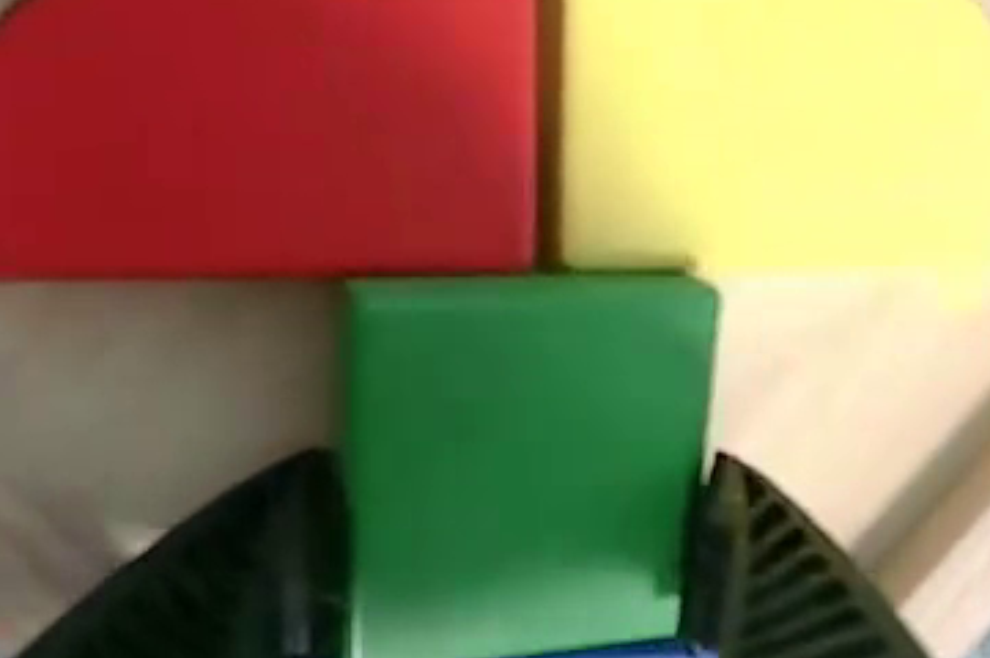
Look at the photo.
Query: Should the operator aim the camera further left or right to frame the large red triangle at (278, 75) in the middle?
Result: left
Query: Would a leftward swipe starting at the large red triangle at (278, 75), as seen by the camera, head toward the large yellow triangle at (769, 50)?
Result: no
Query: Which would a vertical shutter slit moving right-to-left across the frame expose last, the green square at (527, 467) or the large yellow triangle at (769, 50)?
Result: the green square
